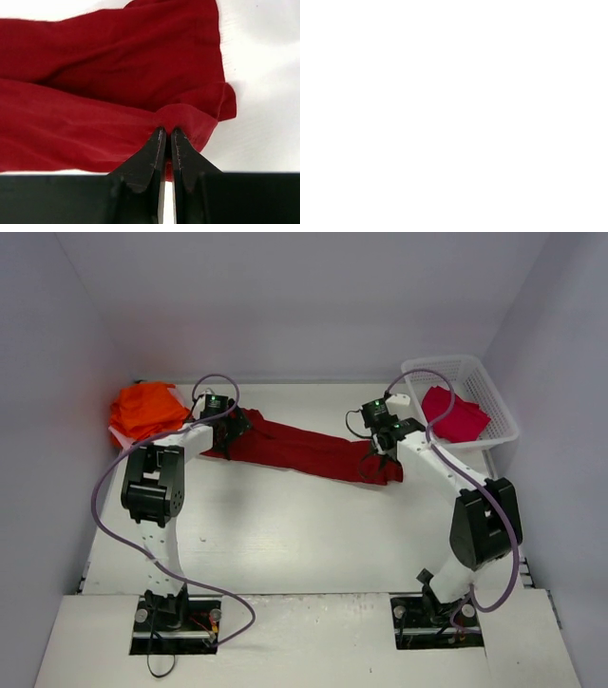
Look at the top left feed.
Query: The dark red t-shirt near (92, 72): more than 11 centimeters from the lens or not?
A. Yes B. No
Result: A.
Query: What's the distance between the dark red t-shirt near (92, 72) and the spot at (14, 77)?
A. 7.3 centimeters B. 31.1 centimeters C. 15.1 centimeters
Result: A.
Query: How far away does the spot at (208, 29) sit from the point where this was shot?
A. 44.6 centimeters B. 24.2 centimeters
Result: B.
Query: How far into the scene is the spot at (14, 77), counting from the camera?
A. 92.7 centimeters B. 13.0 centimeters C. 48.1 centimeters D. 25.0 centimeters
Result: D.
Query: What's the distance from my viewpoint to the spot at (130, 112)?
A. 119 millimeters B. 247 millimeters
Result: B.
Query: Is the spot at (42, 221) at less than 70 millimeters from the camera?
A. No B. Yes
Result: B.
